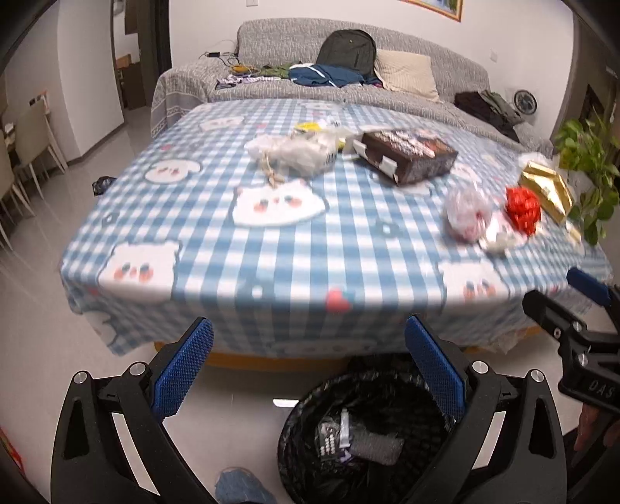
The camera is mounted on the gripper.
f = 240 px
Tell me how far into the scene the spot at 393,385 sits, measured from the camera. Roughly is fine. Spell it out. three hundred thirty-three millimetres
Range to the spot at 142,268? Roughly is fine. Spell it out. one hundred eighty-seven millimetres
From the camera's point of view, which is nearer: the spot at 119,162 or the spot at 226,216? the spot at 226,216
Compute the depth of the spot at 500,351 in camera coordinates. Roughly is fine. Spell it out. four hundred millimetres
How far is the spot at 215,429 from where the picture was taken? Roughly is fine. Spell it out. four hundred forty millimetres
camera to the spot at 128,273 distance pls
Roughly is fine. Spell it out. one hundred eighty-two millimetres
